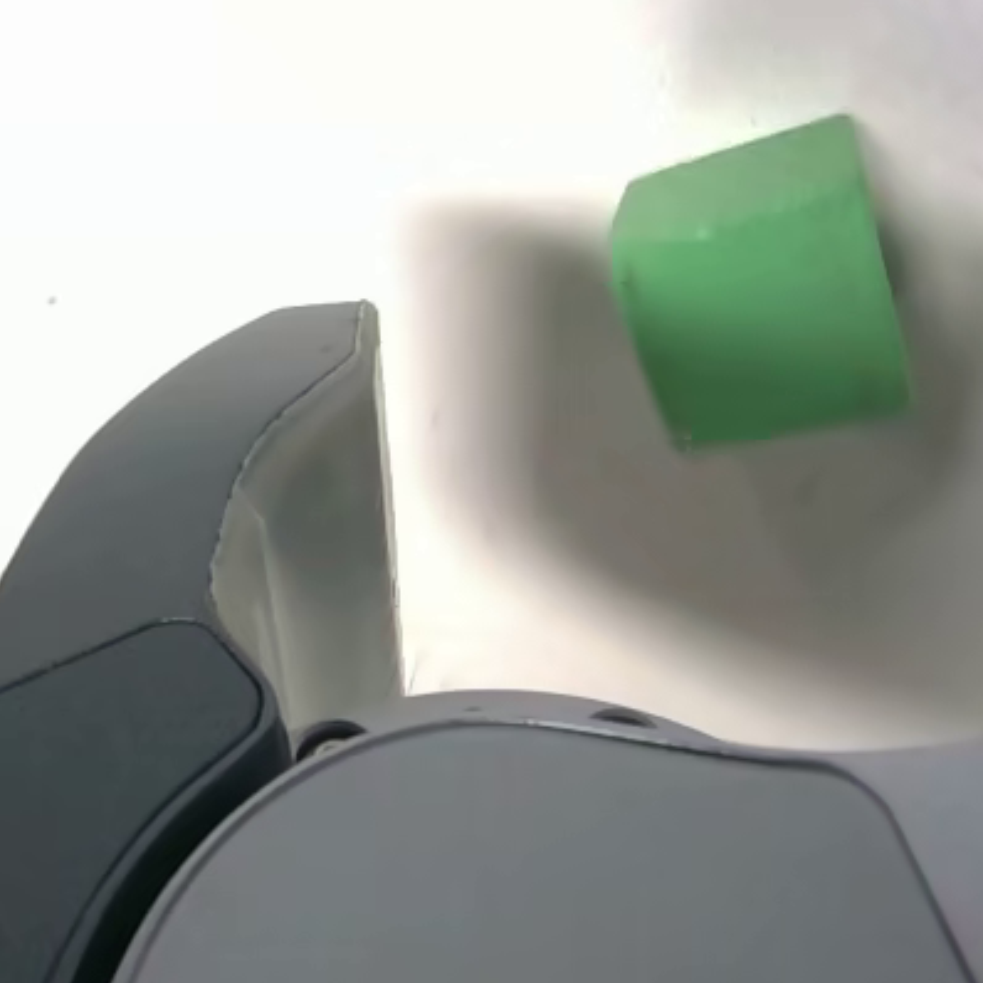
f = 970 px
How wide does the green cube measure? 4.0 cm
